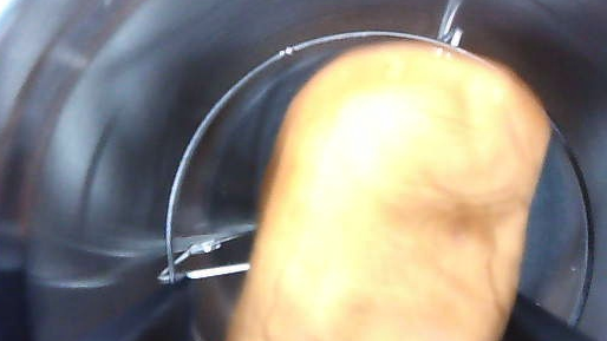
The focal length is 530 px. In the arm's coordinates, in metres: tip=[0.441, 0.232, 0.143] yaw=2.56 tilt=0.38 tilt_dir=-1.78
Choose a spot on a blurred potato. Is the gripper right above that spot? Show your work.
Blurred potato: pixel (382, 247)
Going straight down, the gripper lands at: (337, 291)
Gap right in the picture ≈ 0.011 m
Gap up in the picture ≈ 0.016 m
Picture right, in the arm's axes = (cos(yaw), sin(yaw)) = (cos(2.56), sin(2.56)) = (-0.836, 0.549)
Picture up, in the arm's axes = (-sin(yaw), cos(yaw)) = (-0.549, -0.836)
Move = gap right · picture right + gap up · picture up = 0.011 · (-0.836, 0.549) + 0.016 · (-0.549, -0.836) = (-0.018, -0.007) m
Target = tip + move = (0.441, 0.232) + (-0.018, -0.007) = (0.423, 0.225) m
Length of the move = √((-0.018)² + (-0.007)²) = 0.019 m
Lined up (within 0.02 m)? 0.019 < 0.02, so yes
